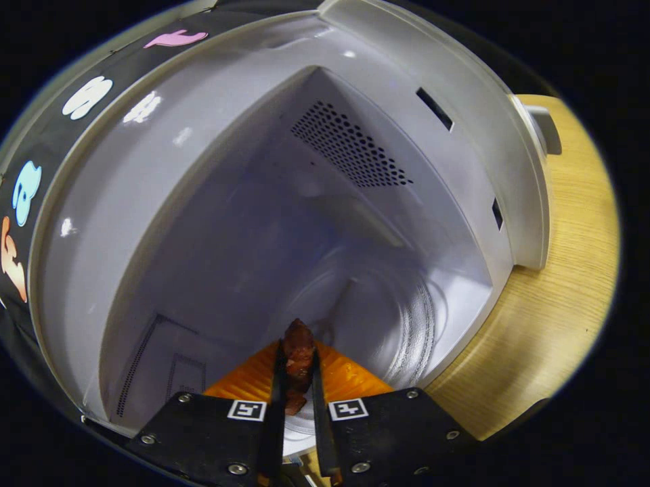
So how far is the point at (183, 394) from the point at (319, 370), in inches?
around 2.7 in
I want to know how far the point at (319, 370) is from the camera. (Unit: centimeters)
around 9.4 cm
